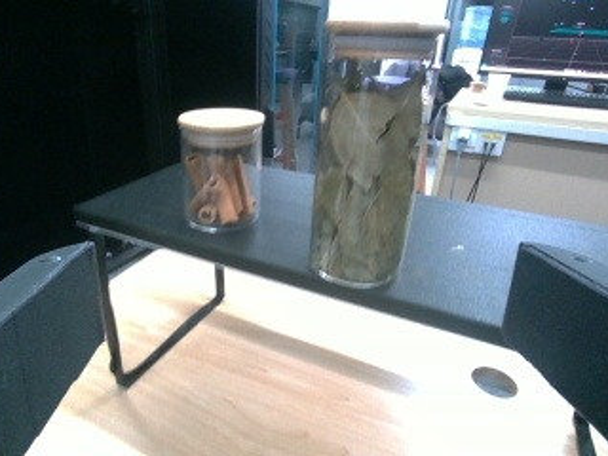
Q1. Say the depth of the tall jar. Give it in inches. Roughly is fine. Reply in plain English. If it isn't there, say "null".
A1. 9 in from the camera.

Q2. the depth at the spot at (221, 94)? Give it in inches. Roughly is fine. Reply in plain English.
A2. Maybe 54 in.

Q3. How far off is the short jar from whoever took this picture? Give it in inches. Roughly is fine. Reply in plain English. If it isn't there, say "null".
A3. Estimated at 12 in.

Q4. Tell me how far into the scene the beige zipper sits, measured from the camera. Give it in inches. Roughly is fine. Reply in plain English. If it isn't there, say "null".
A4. null

